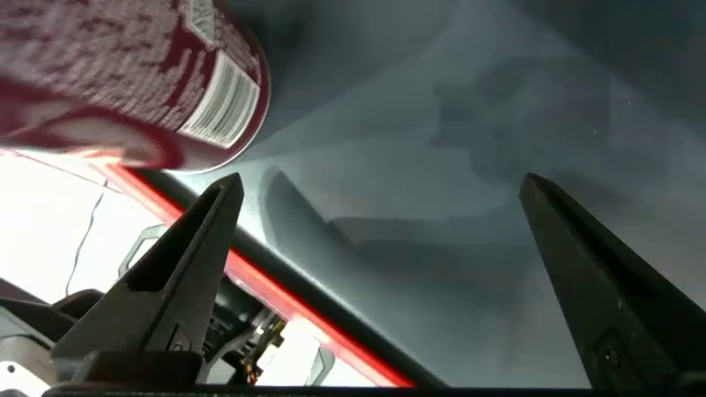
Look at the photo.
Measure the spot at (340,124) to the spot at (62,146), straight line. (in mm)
91 millimetres

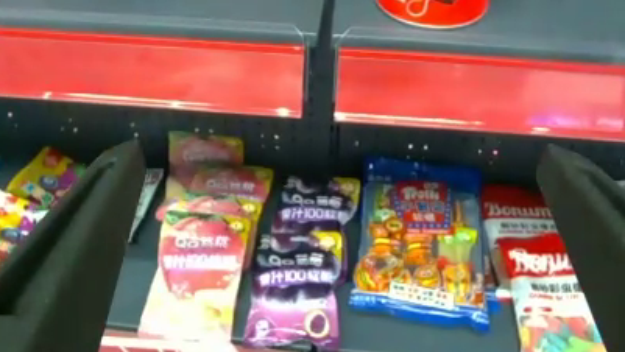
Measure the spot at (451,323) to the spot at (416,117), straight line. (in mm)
380 millimetres

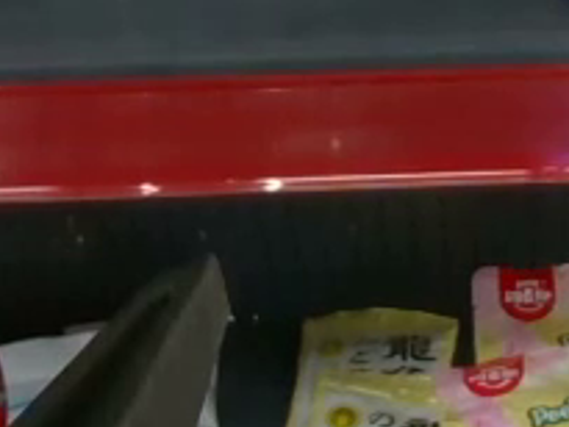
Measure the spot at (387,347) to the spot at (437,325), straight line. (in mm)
51 millimetres

